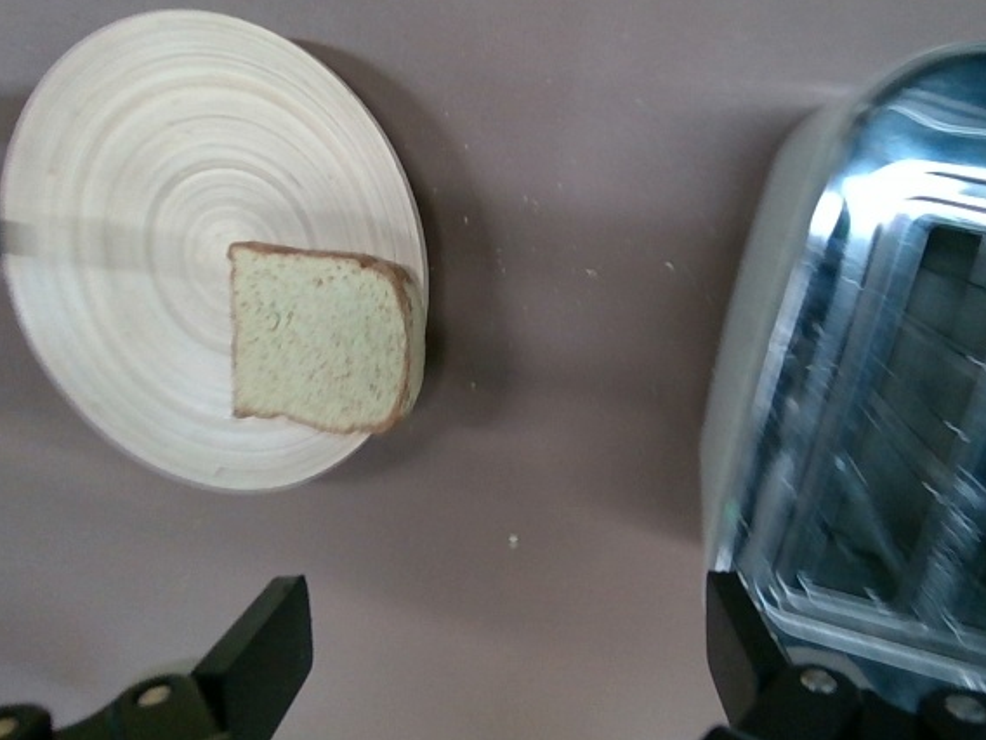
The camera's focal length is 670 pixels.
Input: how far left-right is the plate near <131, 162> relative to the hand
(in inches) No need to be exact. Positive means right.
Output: -11
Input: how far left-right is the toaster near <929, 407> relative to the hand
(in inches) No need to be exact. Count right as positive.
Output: +6
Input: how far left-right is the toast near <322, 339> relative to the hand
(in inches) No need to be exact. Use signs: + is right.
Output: -5
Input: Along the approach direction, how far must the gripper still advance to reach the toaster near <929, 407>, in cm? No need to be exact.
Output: 8
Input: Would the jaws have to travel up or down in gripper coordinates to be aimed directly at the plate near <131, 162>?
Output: up
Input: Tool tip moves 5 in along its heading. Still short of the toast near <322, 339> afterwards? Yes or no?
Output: Yes.
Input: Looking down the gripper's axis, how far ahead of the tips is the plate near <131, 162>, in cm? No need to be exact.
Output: 30
